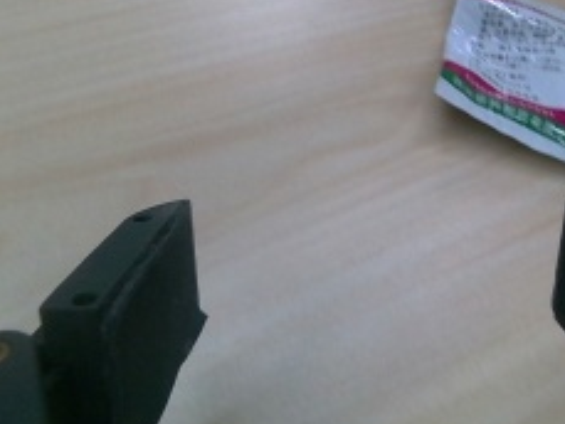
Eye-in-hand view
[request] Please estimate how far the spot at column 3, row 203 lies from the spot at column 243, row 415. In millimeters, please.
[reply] 94 millimeters
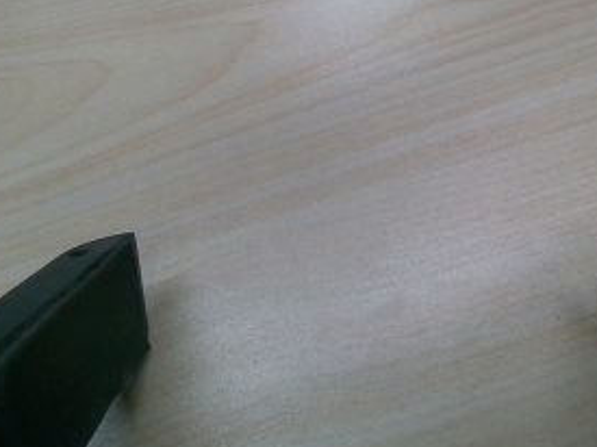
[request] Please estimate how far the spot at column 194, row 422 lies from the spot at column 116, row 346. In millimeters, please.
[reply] 26 millimeters
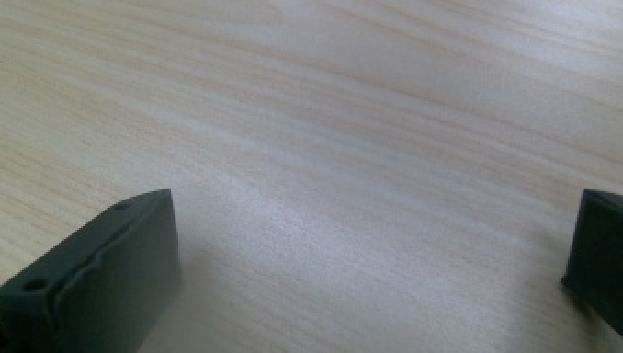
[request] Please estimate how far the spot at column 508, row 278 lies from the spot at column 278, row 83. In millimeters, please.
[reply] 85 millimeters
